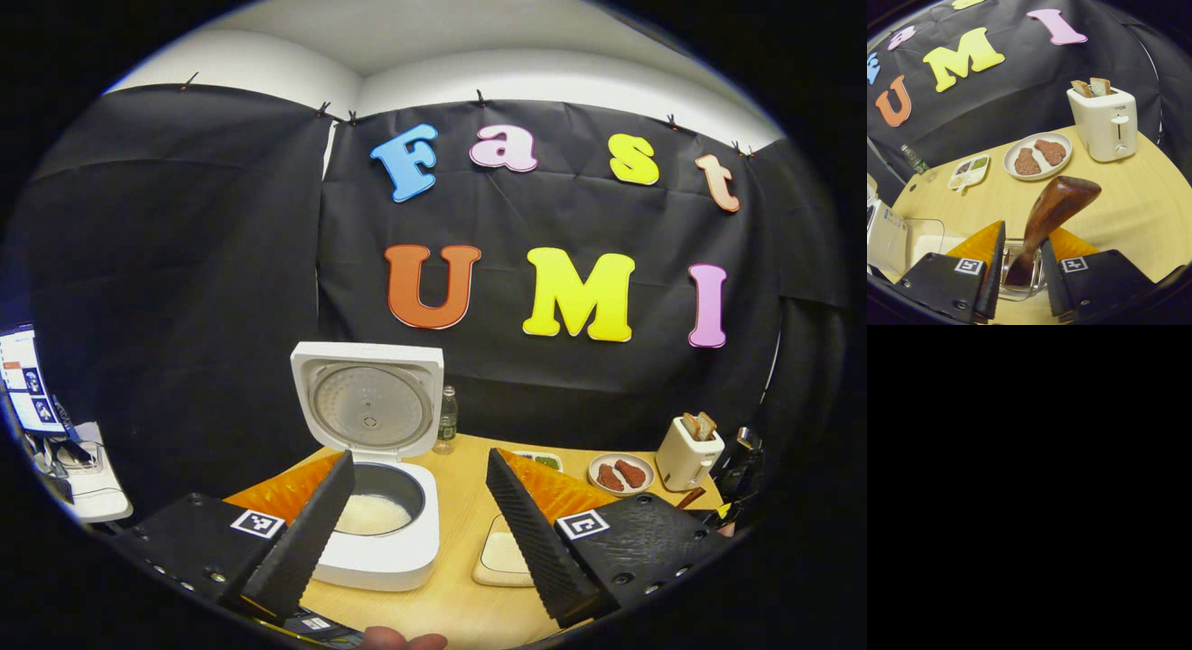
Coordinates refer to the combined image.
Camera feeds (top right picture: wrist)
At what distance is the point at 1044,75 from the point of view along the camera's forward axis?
477mm

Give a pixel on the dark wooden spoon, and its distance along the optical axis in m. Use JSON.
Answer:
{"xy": [1060, 201], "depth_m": 0.076}

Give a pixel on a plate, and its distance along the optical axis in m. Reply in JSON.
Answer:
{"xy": [1011, 162], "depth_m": 0.424}

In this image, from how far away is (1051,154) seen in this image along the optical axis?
1.266 ft

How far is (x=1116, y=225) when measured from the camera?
0.617ft

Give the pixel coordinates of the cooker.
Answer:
(882, 230)

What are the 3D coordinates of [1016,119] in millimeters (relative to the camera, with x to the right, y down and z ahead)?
(-55, -209, 595)

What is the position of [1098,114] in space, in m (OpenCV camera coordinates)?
(0.126, -0.097, 0.229)

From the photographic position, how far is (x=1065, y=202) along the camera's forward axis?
7.6cm

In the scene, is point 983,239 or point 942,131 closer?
point 983,239

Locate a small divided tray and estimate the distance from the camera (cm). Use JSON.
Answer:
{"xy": [967, 172], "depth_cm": 47.6}

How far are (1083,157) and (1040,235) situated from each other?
0.299 metres

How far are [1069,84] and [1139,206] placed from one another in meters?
0.537

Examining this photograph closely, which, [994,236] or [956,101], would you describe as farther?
[956,101]

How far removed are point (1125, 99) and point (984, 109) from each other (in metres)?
0.538

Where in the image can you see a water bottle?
(914, 160)

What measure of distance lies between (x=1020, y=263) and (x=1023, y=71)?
0.633m

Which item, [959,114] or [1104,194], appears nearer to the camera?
[1104,194]

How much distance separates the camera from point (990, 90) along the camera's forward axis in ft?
1.708

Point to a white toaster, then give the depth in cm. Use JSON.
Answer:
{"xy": [1105, 124], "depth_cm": 23.6}

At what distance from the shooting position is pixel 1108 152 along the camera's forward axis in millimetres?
281

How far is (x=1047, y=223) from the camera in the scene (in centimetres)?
8.7

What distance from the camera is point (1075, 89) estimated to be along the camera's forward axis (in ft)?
1.073
